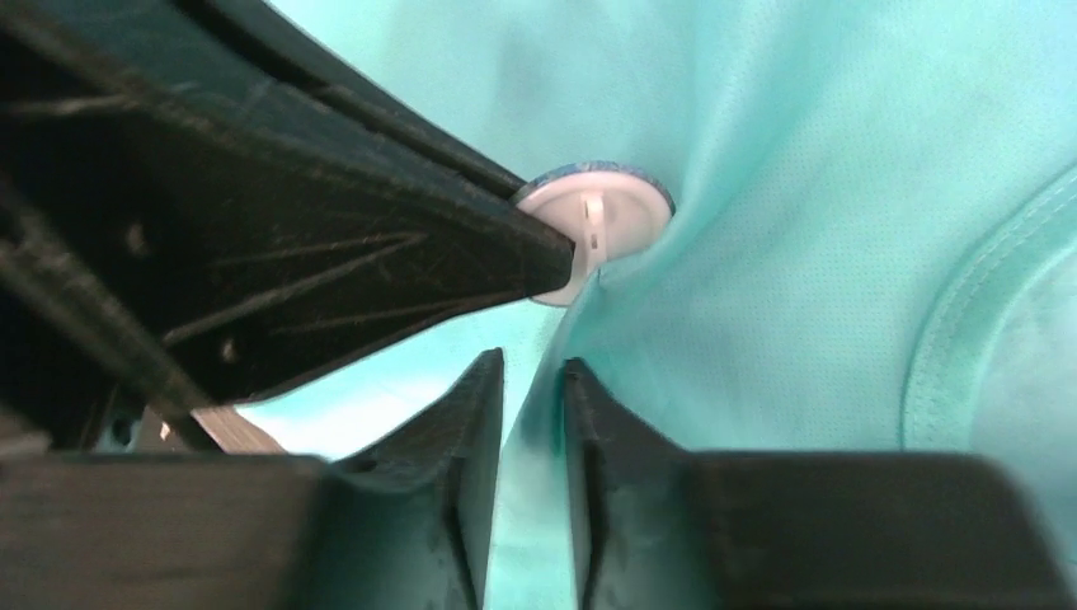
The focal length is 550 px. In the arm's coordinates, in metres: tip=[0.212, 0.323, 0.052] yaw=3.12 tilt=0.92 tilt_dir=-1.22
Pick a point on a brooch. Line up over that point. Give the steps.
Brooch: pixel (602, 223)
Spot straight below the gripper: (572, 355)
Offset right in the image: about 0.027 m
Offset up in the image: about 0.037 m
Image right, in the arm's axes = (cos(yaw), sin(yaw)) = (cos(3.12), sin(3.12)) = (-1.000, 0.022)
Image up, in the arm's axes = (-sin(yaw), cos(yaw)) = (-0.022, -1.000)
Move = offset right * image right + offset up * image up = 0.027 * (-1.000, 0.022) + 0.037 * (-0.022, -1.000) = (-0.028, -0.036) m
Goal = tip + move = (0.212, 0.323) + (-0.028, -0.036) = (0.184, 0.287) m
Distance to move = sqrt((-0.028)^2 + (-0.036)^2) = 0.046 m
Lined up already (within 0.02 m)? 0.046 >= 0.02, so no
